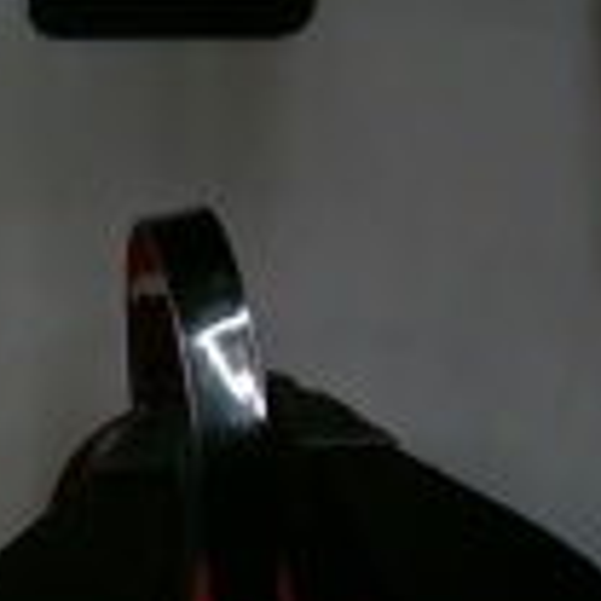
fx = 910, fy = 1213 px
Question: Which object lies further away from the lens, the surface at (x=384, y=528) or the surface at (x=517, y=49)?
Answer: The surface at (x=517, y=49).

Question: What's the range from the camera to the surface at (x=101, y=182)? [cm]
Answer: Approximately 25.0 cm.

Question: How far off is the surface at (x=453, y=187) from whoever took this picture? [cm]
Answer: Approximately 25.7 cm.

Question: how far away is the surface at (x=153, y=182) from the camera in this shot
[cm]
Answer: Approximately 25.1 cm.

Question: Can you tell how far the surface at (x=124, y=83) is from the camera? [cm]
Answer: Approximately 25.9 cm.

Question: Estimate how far from the lens the surface at (x=378, y=216) is. [cm]
Answer: Approximately 25.2 cm.

Question: Taking depth into account, what's the distance between the surface at (x=124, y=83) and the surface at (x=453, y=187)? [cm]
Answer: Approximately 9.6 cm.

